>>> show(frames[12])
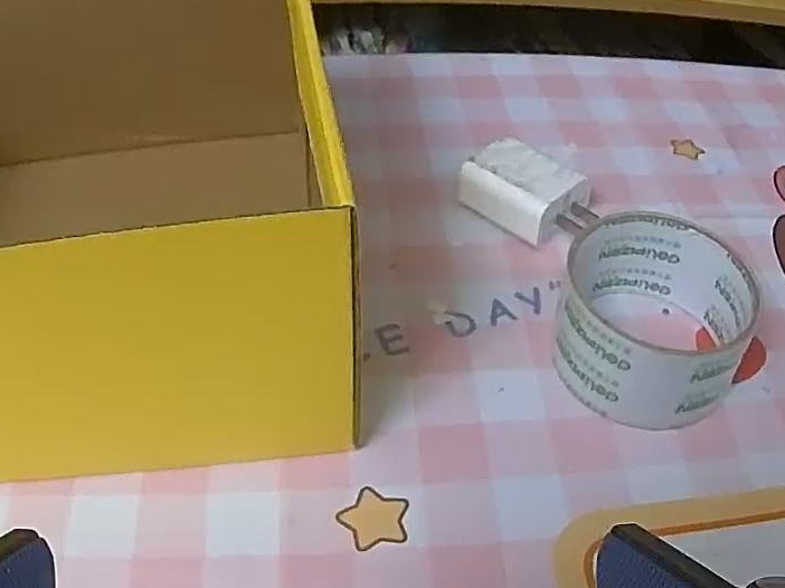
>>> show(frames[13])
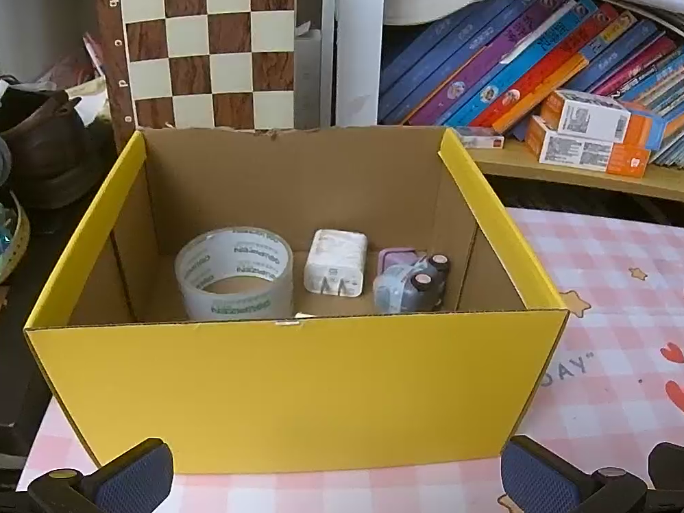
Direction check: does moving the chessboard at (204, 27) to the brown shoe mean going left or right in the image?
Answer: left
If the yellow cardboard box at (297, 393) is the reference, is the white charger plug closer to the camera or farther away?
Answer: farther
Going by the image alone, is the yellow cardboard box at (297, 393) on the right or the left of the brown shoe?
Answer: right
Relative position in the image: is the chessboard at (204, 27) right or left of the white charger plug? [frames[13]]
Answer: left
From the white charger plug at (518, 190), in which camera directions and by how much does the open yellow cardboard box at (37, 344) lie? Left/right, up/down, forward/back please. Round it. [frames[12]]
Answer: 18 cm to the left, 7 cm down, 12 cm back
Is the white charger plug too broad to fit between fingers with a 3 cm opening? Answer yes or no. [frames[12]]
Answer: yes
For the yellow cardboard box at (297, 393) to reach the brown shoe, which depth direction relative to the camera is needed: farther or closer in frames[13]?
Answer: farther
